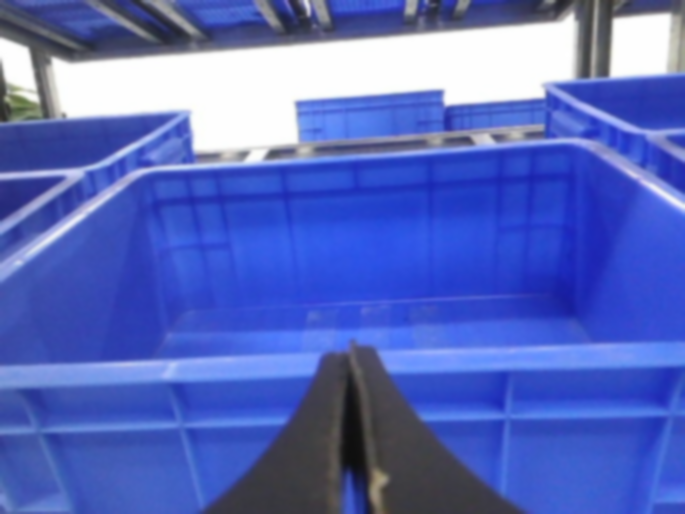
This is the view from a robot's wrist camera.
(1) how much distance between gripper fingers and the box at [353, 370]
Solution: 0.018 m.
